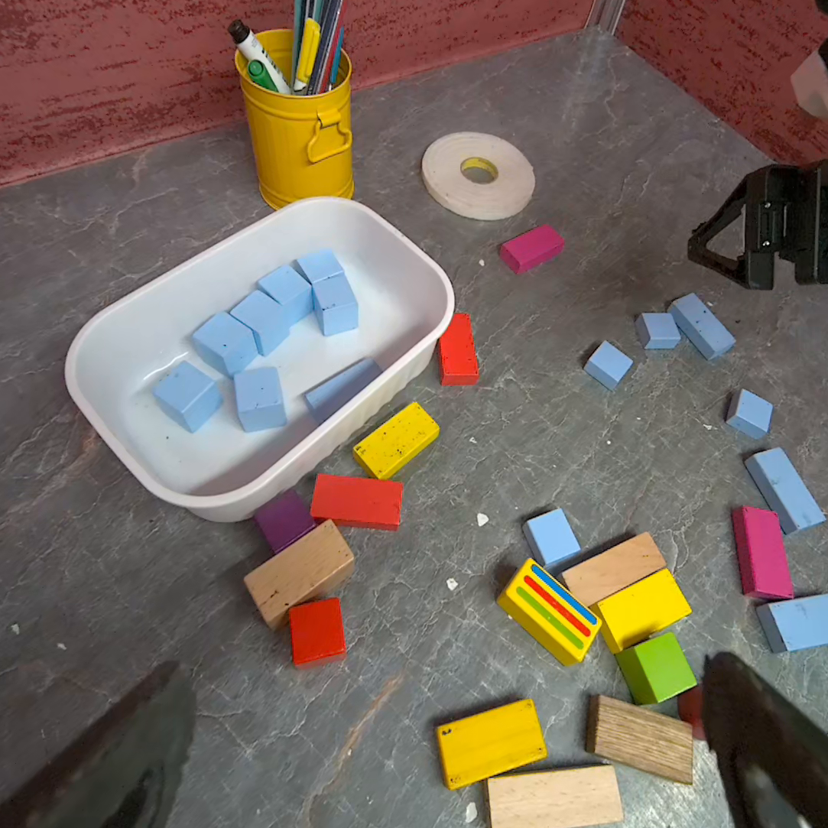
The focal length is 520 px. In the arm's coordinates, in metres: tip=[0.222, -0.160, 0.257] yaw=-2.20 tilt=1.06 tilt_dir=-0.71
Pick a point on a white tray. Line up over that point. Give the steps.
White tray: at (76, 357)
Spot straight below the gripper: (392, 730)
Offset right in the picture ~ -0.209 m
Offset up in the picture ~ 0.183 m
Picture right, in the arm's axes = (cos(yaw), sin(yaw)) = (cos(-2.20), sin(-2.20)) = (-0.589, -0.808)
Picture up, in the arm's axes = (-sin(yaw), cos(yaw)) = (0.808, -0.589)
Move = offset right * picture right + offset up * picture up = -0.209 * (-0.589, -0.808) + 0.183 * (0.808, -0.589) = (0.271, 0.061) m
Target = tip + move = (0.222, -0.160) + (0.271, 0.061) = (0.493, -0.099) m
Length of the move = sqrt(0.271**2 + 0.061**2) = 0.278 m
Already lined up (within 0.02 m)? 0.278 >= 0.02, so no
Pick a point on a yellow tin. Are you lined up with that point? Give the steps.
Yellow tin: at (304, 141)
Spot straight below the gripper: (392, 730)
Offset right in the picture ~ -0.097 m
Offset up in the picture ~ 0.390 m
Picture right, in the arm's axes = (cos(yaw), sin(yaw)) = (cos(-2.20), sin(-2.20)) = (-0.589, -0.808)
Picture up, in the arm's axes = (-sin(yaw), cos(yaw)) = (0.808, -0.589)
Move = offset right * picture right + offset up * picture up = -0.097 * (-0.589, -0.808) + 0.390 * (0.808, -0.589) = (0.372, -0.151) m
Target = tip + move = (0.222, -0.160) + (0.372, -0.151) = (0.594, -0.311) m
Length of the move = sqrt(0.372**2 + (-0.151)**2) = 0.401 m
Lined up (within 0.02 m)? 0.401 >= 0.02, so no
